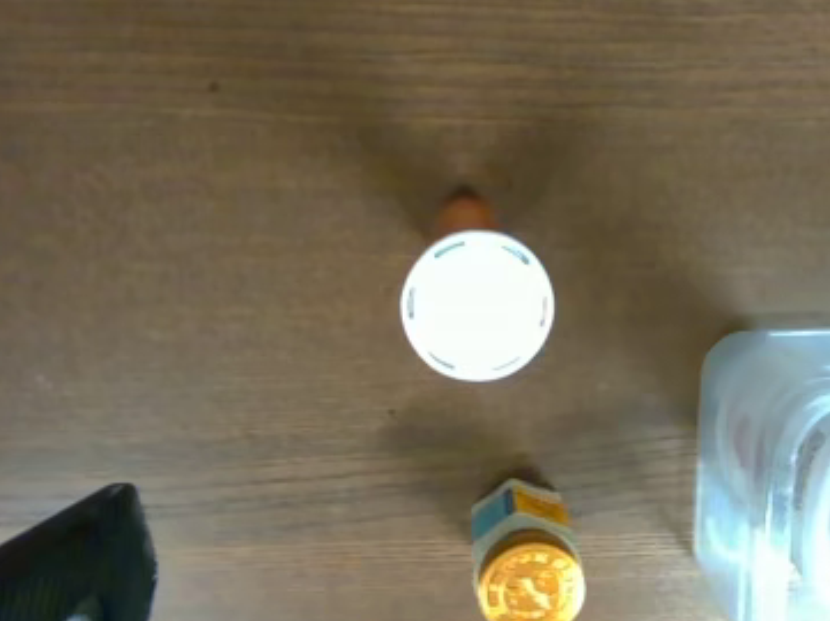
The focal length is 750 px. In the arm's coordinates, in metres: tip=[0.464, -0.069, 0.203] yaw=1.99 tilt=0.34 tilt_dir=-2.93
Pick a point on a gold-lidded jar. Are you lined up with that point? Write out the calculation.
Gold-lidded jar: pixel (525, 555)
Where the gripper would land: (483, 362)
Gap right in the image: about 0.019 m
Gap up in the image: about -0.096 m
Image right, in the arm's axes = (cos(yaw), sin(yaw)) = (cos(1.99), sin(1.99)) = (-0.407, 0.913)
Image up, in the arm's axes = (-sin(yaw), cos(yaw)) = (-0.913, -0.407)
Move = gap right * image right + gap up * image up = 0.019 * (-0.407, 0.913) + (-0.096) * (-0.913, -0.407) = (0.080, 0.056) m
Target = tip + move = (0.464, -0.069) + (0.080, 0.056) = (0.544, -0.013) m
Length of the move = sqrt(0.080^2 + 0.056^2) = 0.098 m
Lined up (within 0.02 m)? 0.098 >= 0.02, so no
